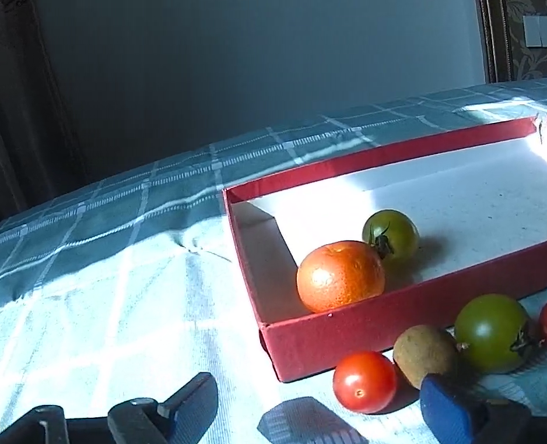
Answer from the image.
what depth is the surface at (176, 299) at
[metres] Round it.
0.28 meters
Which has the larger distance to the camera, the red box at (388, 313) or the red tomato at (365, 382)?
The red box
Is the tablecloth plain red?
No, it's light blue with a striped pattern
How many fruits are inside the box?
Two
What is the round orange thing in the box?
A mandarin or similar citrus fruit
